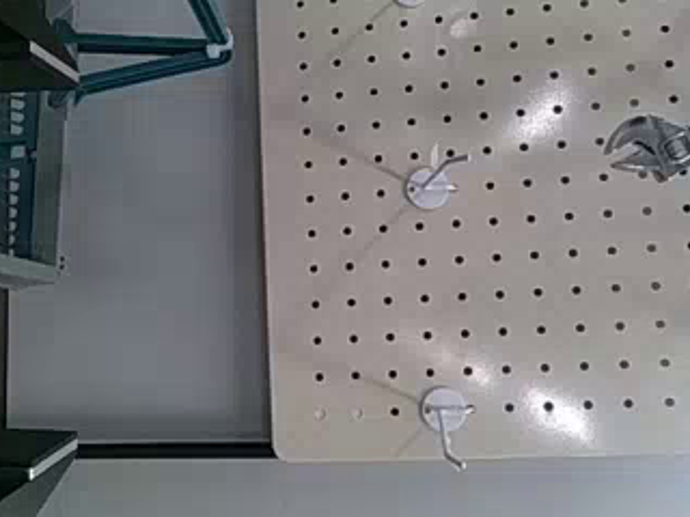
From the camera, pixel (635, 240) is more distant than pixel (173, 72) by 7.7 centimeters.
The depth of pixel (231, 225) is 41.4 centimeters.
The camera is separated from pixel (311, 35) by 39.9 centimeters.
